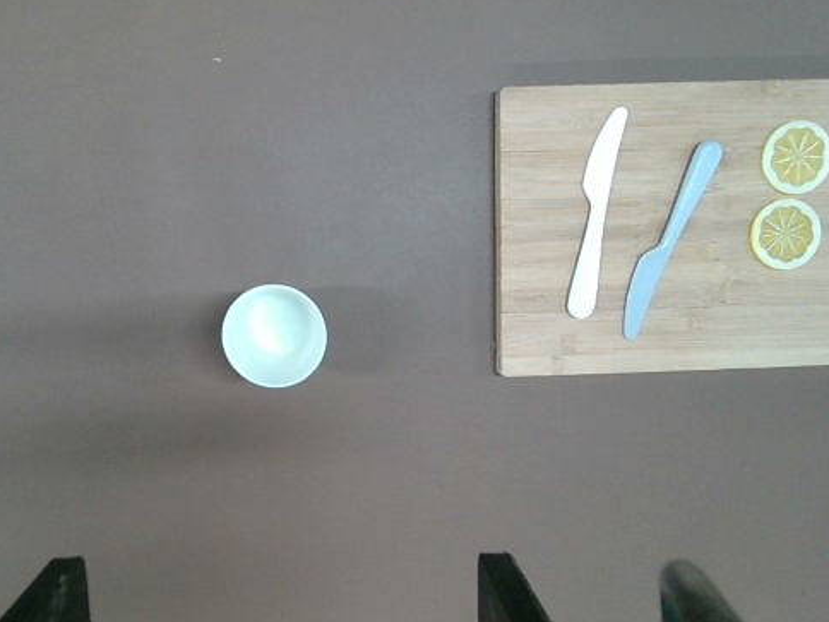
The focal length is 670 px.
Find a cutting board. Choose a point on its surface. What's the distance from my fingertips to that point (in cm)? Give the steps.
Where the fingertips would meet: at (282, 564), depth ≈ 16.4 cm
Cutting board: at (699, 321), depth ≈ 55.9 cm
Ahead = object depth − fingertip depth = 55.9 − 16.4 = 39.5 cm
Right of the fingertips ≈ 32.8 cm
Down from the fingertips ≈ -6.1 cm
Distance = √(ahead² + right² + down²) = √(39.5² + 32.8² + (-6.1)²) = 51.7 cm
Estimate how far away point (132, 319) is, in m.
0.56
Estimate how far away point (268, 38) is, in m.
0.54
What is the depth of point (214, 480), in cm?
58.0
